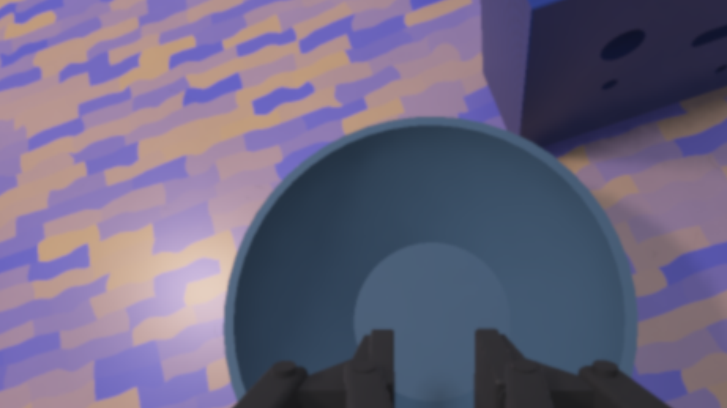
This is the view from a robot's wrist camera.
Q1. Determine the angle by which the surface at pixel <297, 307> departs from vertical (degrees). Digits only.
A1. 41

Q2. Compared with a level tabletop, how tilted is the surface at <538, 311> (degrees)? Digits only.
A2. 44

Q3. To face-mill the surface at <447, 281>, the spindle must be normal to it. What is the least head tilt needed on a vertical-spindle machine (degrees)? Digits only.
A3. 0

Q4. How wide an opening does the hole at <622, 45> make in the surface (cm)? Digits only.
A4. 1.4

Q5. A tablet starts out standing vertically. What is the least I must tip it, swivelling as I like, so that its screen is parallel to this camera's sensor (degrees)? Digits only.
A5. 66

